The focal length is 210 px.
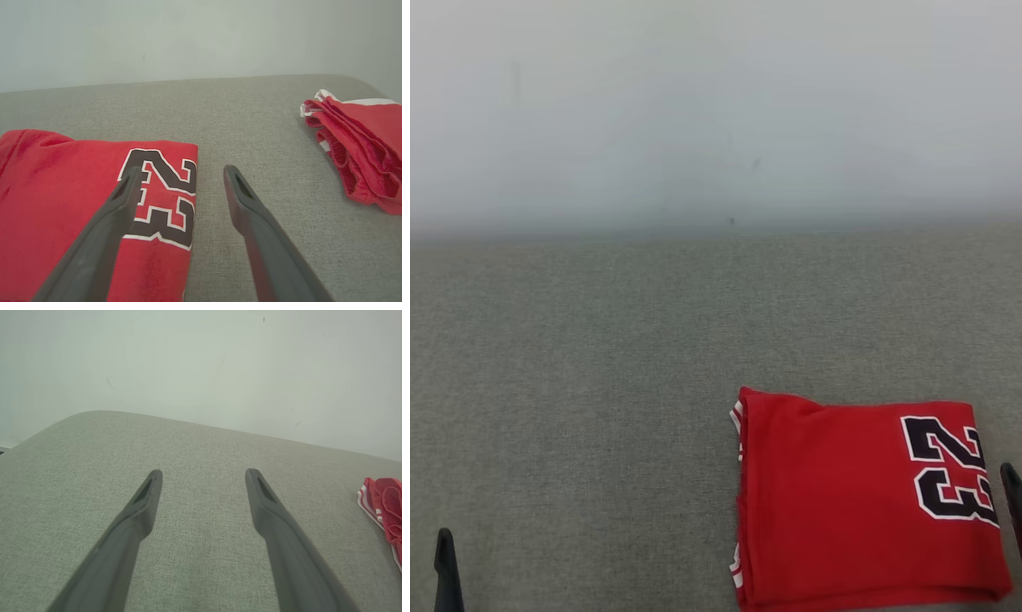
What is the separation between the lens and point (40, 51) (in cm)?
53.0

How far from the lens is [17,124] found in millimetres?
314

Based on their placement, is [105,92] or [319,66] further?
[319,66]

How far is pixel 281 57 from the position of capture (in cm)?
55.9

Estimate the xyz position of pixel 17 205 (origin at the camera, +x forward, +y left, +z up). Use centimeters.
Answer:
(17.8, 17.4, -5.1)

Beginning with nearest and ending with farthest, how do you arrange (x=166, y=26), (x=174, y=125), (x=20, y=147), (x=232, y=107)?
(x=20, y=147) < (x=174, y=125) < (x=232, y=107) < (x=166, y=26)

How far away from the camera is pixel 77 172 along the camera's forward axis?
0.648 ft

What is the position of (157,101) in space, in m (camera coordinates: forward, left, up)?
(0.351, 0.074, 0.084)

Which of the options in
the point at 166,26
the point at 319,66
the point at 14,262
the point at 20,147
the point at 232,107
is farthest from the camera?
the point at 319,66

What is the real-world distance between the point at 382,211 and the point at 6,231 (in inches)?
13.90

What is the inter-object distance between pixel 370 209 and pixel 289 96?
8.47 inches

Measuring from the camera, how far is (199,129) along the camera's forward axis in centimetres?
28.5

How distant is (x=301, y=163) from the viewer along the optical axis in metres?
0.241

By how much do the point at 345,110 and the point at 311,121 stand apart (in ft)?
0.122

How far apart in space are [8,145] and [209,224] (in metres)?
0.226

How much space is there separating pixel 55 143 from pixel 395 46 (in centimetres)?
77.1

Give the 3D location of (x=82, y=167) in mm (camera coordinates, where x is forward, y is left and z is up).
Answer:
(201, 120, -17)

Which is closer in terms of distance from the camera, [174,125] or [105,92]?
[174,125]

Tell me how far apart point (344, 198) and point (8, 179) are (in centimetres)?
33.8

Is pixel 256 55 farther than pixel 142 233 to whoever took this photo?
Yes

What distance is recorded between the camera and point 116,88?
1.335 ft

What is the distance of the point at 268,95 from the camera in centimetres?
35.7

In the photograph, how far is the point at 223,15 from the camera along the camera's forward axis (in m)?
0.495
